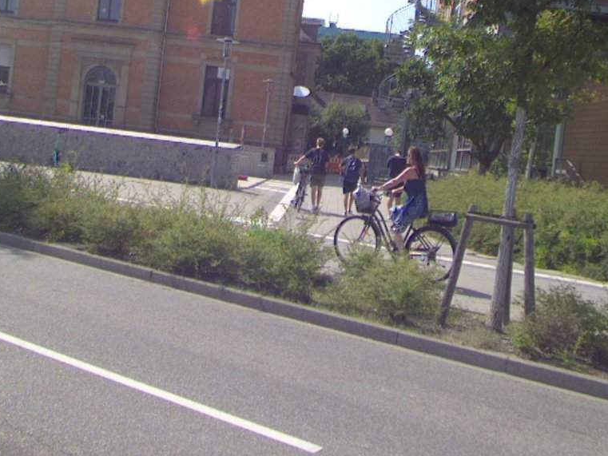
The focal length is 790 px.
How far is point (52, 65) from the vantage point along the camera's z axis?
41189 millimetres

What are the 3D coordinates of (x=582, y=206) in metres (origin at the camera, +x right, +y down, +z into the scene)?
(4.76, -0.39, 14.00)

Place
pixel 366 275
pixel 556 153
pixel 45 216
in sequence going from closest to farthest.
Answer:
pixel 366 275 < pixel 45 216 < pixel 556 153

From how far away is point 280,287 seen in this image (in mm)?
8676

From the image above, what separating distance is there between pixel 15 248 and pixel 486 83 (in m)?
6.14

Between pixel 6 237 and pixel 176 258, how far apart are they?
9.14ft

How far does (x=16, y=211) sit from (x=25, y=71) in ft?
113

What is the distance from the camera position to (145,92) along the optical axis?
41103mm

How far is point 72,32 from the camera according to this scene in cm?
4102

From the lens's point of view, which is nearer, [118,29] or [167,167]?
[167,167]

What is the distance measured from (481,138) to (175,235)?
68.3 ft

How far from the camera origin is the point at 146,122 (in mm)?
41255

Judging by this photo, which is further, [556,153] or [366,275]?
[556,153]

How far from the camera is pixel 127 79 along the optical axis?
135 ft

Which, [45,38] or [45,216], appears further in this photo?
[45,38]

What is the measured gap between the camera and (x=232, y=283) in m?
8.95

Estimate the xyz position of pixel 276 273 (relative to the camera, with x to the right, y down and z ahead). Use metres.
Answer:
(-0.31, 0.46, 8.54)

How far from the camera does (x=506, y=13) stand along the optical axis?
770 cm

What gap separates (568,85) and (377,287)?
272 cm

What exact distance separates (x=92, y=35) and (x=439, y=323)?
122 ft

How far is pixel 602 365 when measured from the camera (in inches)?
290

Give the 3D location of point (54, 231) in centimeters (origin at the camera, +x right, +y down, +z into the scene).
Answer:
(-331, 6, 1025)

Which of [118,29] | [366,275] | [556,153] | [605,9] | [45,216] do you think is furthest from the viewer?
[118,29]
